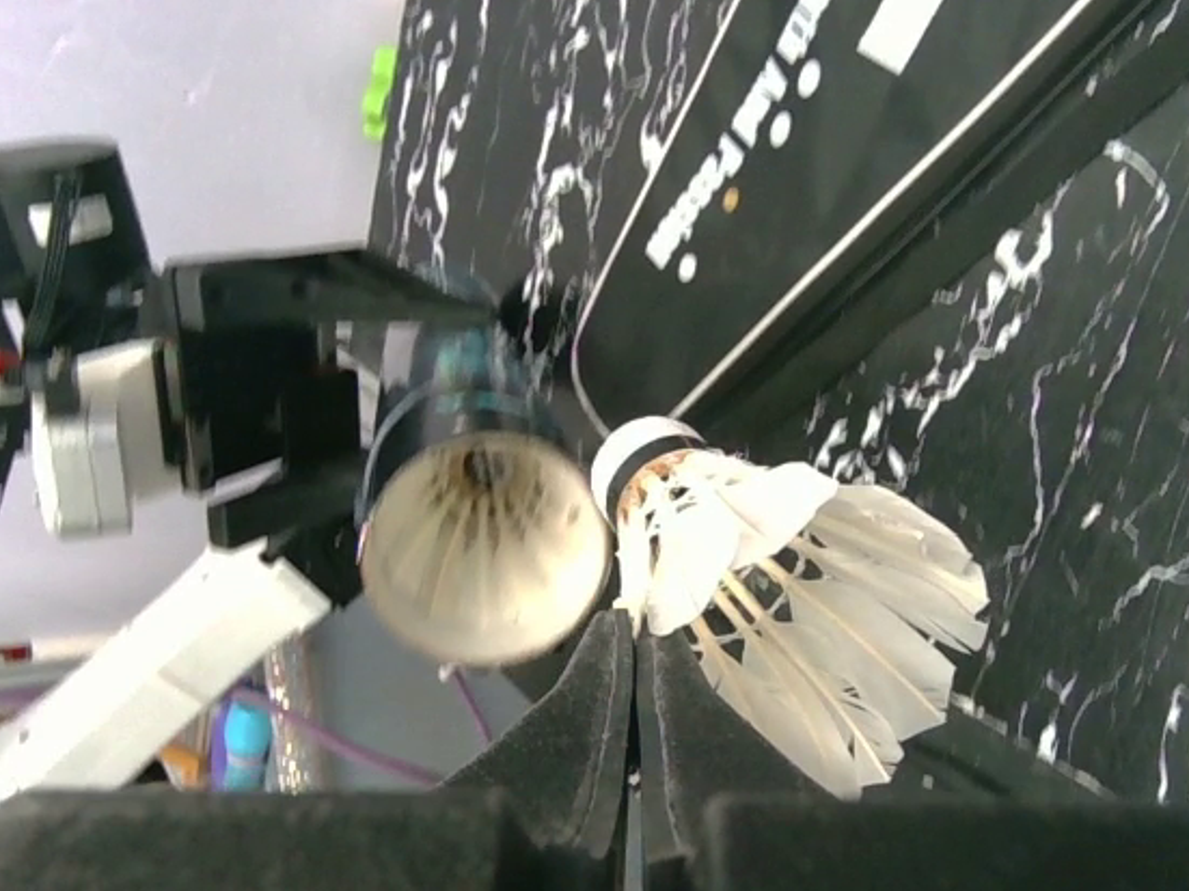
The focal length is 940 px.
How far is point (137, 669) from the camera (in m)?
0.483
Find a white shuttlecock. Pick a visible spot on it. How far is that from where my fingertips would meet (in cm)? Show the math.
Where the fingertips would meet: at (638, 633), depth ≈ 14.9 cm
White shuttlecock: at (816, 583), depth ≈ 17.4 cm
Ahead = object depth - fingertip depth = 17.4 - 14.9 = 2.5 cm
Right of the fingertips ≈ 3.3 cm
Down from the fingertips ≈ -0.6 cm
Straight-line distance = sqrt(ahead^2 + right^2 + down^2) = sqrt(2.5^2 + 3.3^2 + (-0.6)^2) = 4.2 cm
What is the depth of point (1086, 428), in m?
0.333
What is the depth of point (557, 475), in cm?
26.3
